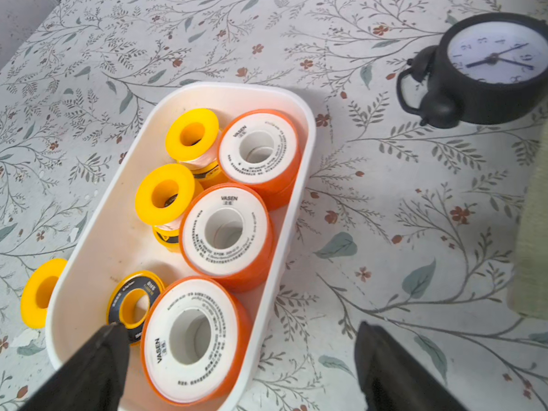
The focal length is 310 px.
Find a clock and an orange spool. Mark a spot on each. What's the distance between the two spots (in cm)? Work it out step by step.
Clock: at (485, 70), depth: about 26.0 cm
Orange spool: at (196, 309), depth: about 21.3 cm
Gap across the image: about 29.3 cm
Depth gap = 26.0 - 21.3 = 4.7 cm
Total distance = sqrt(gap across the image^2 + depth gap^2) = sqrt(29.3^2 + 4.7^2) = 29.7 cm
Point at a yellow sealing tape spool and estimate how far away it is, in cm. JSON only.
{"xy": [44, 277], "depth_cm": 29.5}
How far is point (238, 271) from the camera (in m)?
0.215
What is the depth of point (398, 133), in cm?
28.8
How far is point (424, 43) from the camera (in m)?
0.330
